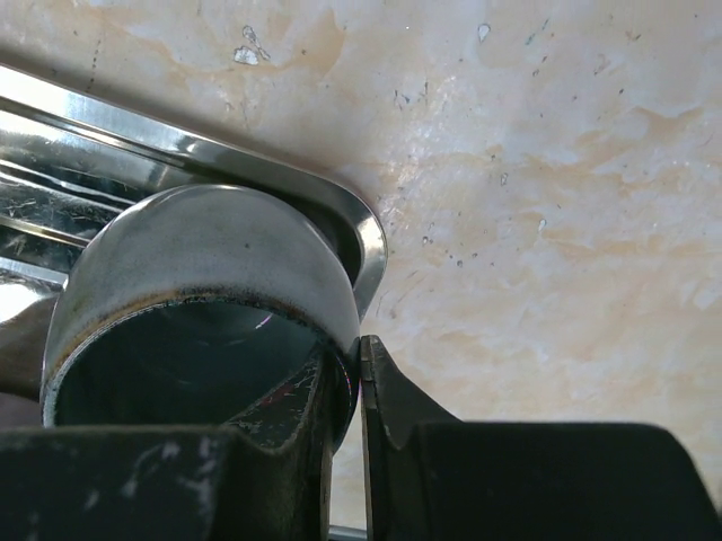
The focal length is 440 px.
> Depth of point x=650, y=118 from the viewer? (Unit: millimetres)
It's about 175 mm away.
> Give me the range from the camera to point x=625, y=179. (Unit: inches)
Close to 7.4 in.
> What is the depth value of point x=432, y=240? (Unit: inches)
About 7.8 in.
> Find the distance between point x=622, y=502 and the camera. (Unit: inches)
1.3 in or so.
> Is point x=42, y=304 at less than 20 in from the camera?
yes
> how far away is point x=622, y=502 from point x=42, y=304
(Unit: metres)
Roughly 0.234 m in a straight line.
